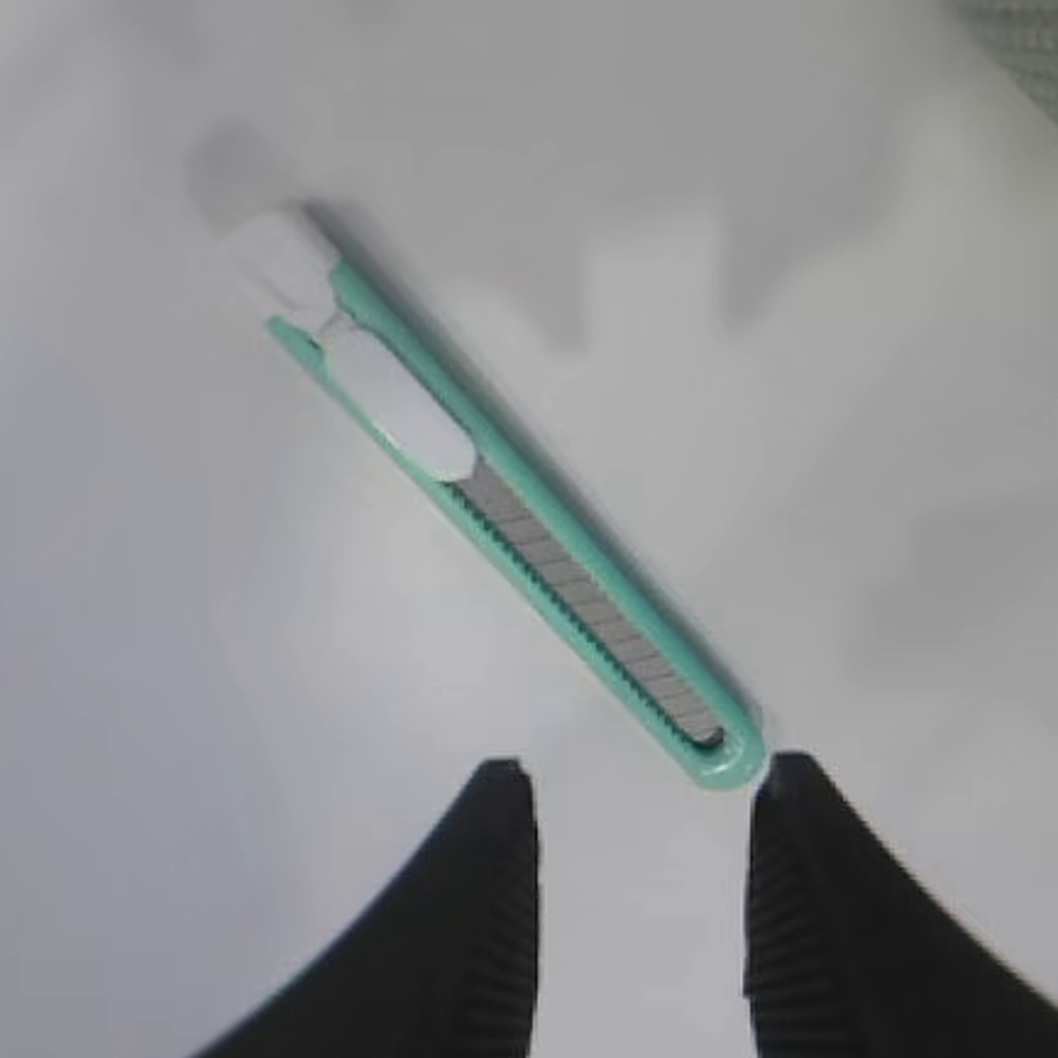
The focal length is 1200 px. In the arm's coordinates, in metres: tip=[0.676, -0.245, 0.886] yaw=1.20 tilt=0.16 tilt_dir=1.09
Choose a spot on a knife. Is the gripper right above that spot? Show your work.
Knife: pixel (511, 524)
Going straight down, the gripper lands at: (550, 481)
Offset right in the picture ≈ -0.007 m
Offset up in the picture ≈ -0.006 m
Picture right, in the arm's axes = (cos(yaw), sin(yaw)) = (cos(1.20), sin(1.20)) = (0.362, 0.932)
Picture up, in the arm's axes = (-sin(yaw), cos(yaw)) = (-0.932, 0.362)
Move = offset right × picture right + offset up × picture up = -0.007 × (0.362, 0.932) + (-0.006) × (-0.932, 0.362) = (0.003, -0.009) m
Goal = tip + move = (0.676, -0.245) + (0.003, -0.009) = (0.679, -0.254) m
Distance to move = √(0.003² + (-0.009)²) = 0.009 m
Lined up (within 0.02 m)? 0.009 < 0.02, so yes
